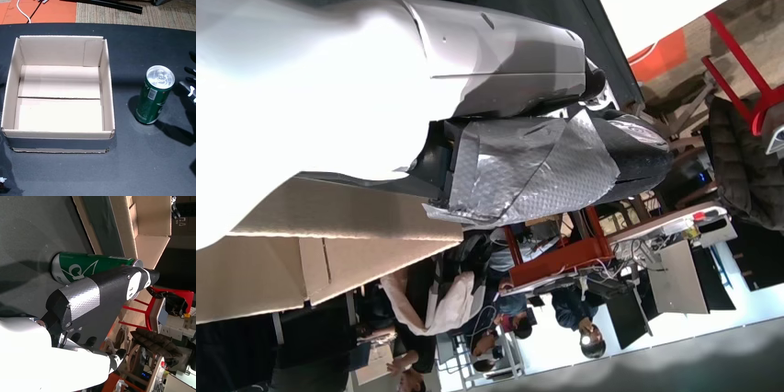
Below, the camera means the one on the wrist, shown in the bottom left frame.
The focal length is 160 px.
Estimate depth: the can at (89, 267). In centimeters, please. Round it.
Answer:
21
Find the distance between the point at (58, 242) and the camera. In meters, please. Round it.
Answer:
0.25
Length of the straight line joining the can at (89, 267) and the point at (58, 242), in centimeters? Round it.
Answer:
8
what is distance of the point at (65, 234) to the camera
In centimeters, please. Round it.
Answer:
26
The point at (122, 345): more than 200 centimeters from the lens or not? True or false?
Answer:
true
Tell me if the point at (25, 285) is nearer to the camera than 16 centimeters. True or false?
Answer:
false
